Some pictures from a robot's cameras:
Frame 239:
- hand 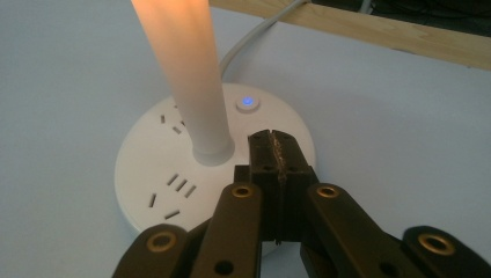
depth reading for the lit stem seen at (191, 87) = 9.6 centimeters.
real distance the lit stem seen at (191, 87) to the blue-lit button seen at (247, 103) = 7.1 centimeters.
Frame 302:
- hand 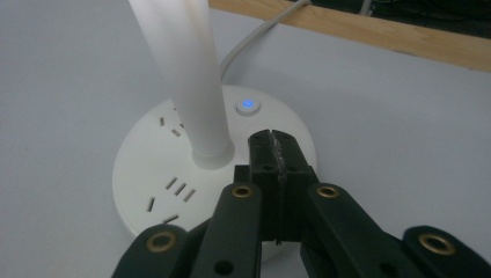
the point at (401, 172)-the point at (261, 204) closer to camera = The point at (261, 204).
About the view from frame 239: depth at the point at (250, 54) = 24.9 centimeters.
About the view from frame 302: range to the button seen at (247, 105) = 16.2 centimeters.
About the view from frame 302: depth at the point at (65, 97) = 22.2 centimeters.
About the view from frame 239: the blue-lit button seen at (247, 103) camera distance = 16.4 centimeters.
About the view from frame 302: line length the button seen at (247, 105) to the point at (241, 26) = 15.7 centimeters.
